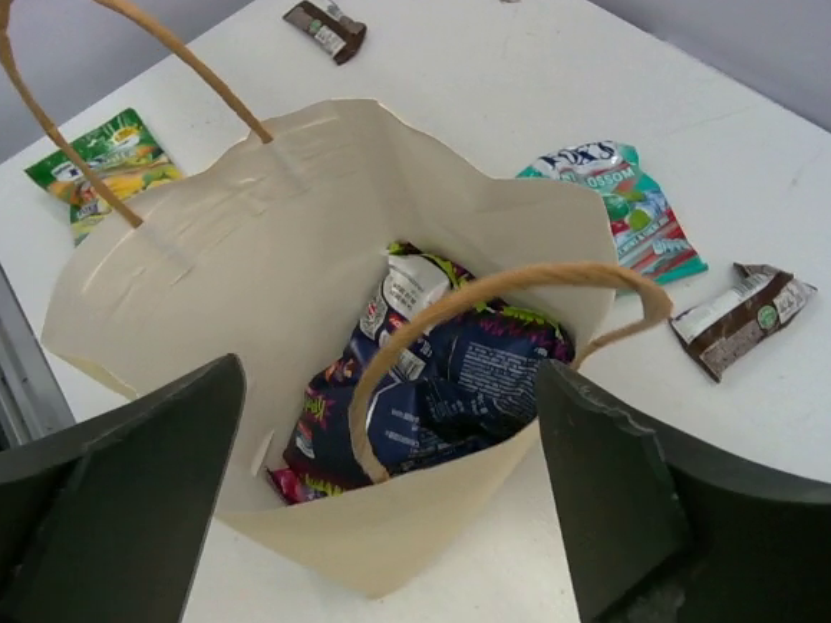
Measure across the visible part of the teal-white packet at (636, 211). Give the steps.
Actual size: about 16.2 cm
Edges: (561, 149), (706, 270)
Apparent size = sqrt((706 - 561)^2 + (270 - 149)^2) = 189 px
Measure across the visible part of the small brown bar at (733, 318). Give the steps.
Actual size: about 9.9 cm
Edges: (690, 357), (785, 272)
Apparent size = sqrt((785 - 690)^2 + (357 - 272)^2) = 127 px
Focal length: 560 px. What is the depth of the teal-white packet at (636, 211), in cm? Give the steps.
Depth = focal length * actual size / apparent size = 560 * 16.2 / 189 = 48.0 cm
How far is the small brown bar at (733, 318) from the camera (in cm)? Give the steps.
Depth = focal length * actual size / apparent size = 560 * 9.9 / 127 = 43.7 cm
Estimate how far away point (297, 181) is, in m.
0.29
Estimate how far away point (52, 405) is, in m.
0.52
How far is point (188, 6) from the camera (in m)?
0.74
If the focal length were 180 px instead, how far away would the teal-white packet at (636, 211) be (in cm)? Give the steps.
Depth = focal length * actual size / apparent size = 180 * 16.2 / 189 = 15.4 cm
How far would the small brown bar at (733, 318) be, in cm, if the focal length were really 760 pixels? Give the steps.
Depth = focal length * actual size / apparent size = 760 * 9.9 / 127 = 59.2 cm
